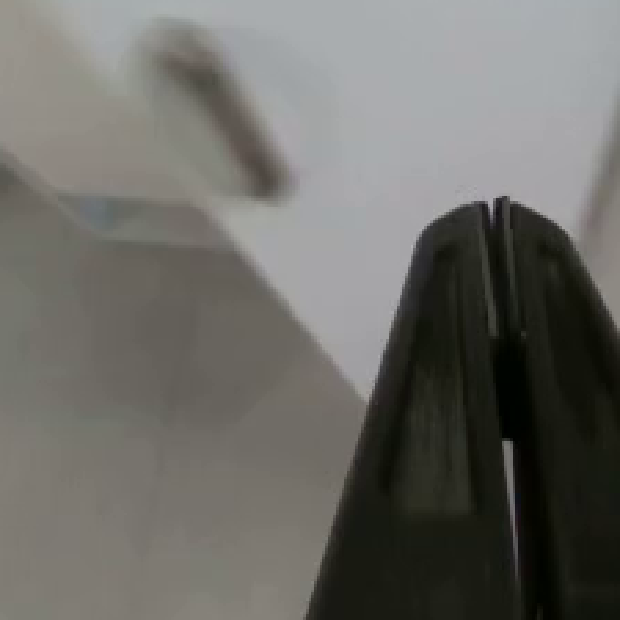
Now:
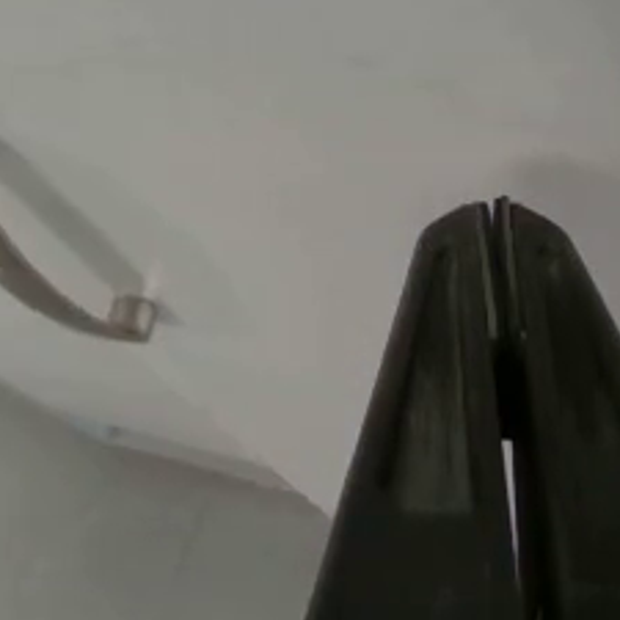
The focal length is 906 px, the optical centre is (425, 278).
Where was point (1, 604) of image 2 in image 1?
[38, 385]
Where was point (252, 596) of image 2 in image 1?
[253, 346]
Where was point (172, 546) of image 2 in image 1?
[179, 317]
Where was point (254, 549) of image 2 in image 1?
[250, 308]
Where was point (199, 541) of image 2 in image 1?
[202, 308]
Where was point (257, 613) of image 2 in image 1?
[260, 359]
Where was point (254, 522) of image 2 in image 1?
[247, 285]
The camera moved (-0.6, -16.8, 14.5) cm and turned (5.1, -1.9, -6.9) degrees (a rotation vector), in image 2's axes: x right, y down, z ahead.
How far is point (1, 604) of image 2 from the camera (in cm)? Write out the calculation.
Same point in image 1: (38, 385)
Lens distortion: small
Without the rotation = (38, 385) rotated by (-5.1, 1.9, 6.9) degrees = (54, 420)
Disparity in y = 420 - 604 = -184 px
Pixels from centre = 420 - 278 = 142 px
Depth = (focal length * move down - pixels from centre * move ahead) / disparity = (906 * (-16.8) - 142 * 14.5) / (-184) = (-15220.8 - 2059) / (-184) = -17279.8 / (-184) = 93.9 cm
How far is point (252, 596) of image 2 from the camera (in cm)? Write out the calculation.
Same point in image 1: (253, 346)
Lens distortion: small
Without the rotation = (253, 346) rotated by (-5.1, 1.9, 6.9) degrees = (271, 407)
Disparity in y = 407 - 596 = -189 px
Pixels from centre = 407 - 278 = 129 px
Depth = (focal length * move down - pixels from centre * move ahead) / disparity = (906 * (-16.8) - 129 * 14.5) / (-189) = (-15220.8 - 1870.5) / (-189) = -17091.3 / (-189) = 90.4 cm
